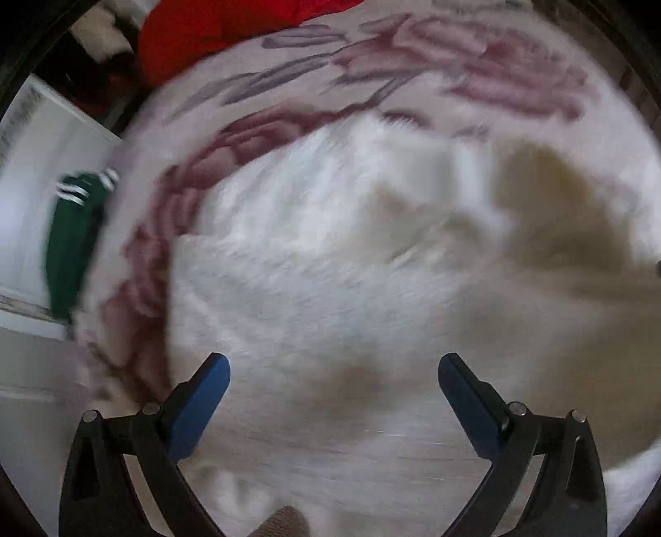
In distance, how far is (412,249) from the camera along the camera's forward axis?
0.539 ft

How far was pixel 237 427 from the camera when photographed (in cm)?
15.7

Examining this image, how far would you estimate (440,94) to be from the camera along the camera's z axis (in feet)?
0.662

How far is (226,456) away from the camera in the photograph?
6.13 inches

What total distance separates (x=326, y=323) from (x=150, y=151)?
0.473 meters

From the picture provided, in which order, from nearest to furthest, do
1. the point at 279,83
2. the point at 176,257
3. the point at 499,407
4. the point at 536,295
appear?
the point at 499,407, the point at 536,295, the point at 176,257, the point at 279,83

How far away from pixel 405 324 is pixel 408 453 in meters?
0.089

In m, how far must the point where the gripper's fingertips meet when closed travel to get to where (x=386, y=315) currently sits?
0.045

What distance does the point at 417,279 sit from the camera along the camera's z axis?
158mm

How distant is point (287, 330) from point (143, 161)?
451mm

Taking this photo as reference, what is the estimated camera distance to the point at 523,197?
0.148 metres

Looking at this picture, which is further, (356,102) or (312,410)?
(356,102)

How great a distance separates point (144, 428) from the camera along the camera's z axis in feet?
0.155

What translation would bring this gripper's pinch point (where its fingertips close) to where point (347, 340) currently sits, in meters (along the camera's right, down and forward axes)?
(0.008, 0.004, 0.030)

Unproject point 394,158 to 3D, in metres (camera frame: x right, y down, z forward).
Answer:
(0.045, -0.096, 0.176)

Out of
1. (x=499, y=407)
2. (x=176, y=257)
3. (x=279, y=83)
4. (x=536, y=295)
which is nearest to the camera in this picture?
(x=499, y=407)

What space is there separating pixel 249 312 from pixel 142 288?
0.191 metres

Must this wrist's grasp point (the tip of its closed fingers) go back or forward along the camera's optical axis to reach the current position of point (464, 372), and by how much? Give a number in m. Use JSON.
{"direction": "back", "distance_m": 0.046}

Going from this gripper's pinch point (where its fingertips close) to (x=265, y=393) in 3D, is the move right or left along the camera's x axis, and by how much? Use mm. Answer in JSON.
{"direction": "left", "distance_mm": 49}

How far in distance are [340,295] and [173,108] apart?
55.7cm

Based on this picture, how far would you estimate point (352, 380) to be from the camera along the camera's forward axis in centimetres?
15.4

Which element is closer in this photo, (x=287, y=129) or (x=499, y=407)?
(x=499, y=407)

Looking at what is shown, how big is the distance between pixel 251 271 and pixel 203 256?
1.84 inches

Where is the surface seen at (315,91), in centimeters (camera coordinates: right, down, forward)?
(-2.5, -23.3, 24.4)

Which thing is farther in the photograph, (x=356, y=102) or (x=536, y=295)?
(x=356, y=102)

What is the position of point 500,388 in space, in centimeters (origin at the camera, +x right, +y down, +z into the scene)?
(10.9, 7.1, 13.1)

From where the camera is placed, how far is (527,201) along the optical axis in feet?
0.482
